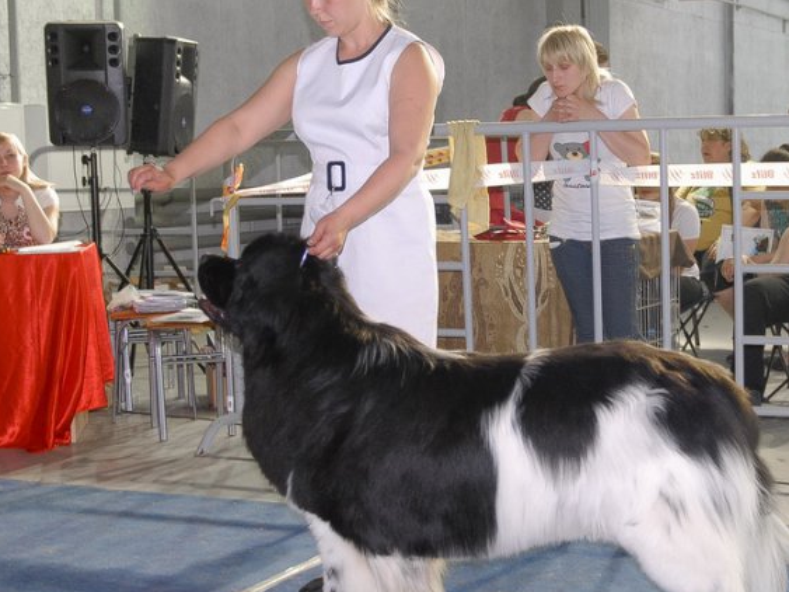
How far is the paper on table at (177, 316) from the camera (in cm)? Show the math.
Endpoints: (151, 319), (209, 319)
Physical span ≈ 28.3 cm
Span in pixels = 209 - 151 = 58 px
Focal length ≈ 1220 px
Distance = focal length × physical span / span in pixels = 1220 × 28.3 / 58 = 595.3 cm
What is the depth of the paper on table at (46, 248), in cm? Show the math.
Endpoints: (17, 250), (83, 245)
Physical span ≈ 30.7 cm
Span in pixels = √((83 - 17)² + (250 - 245)²) = 66 px
Distance = focal length × physical span / span in pixels = 1220 × 30.7 / 66 = 567.5 cm
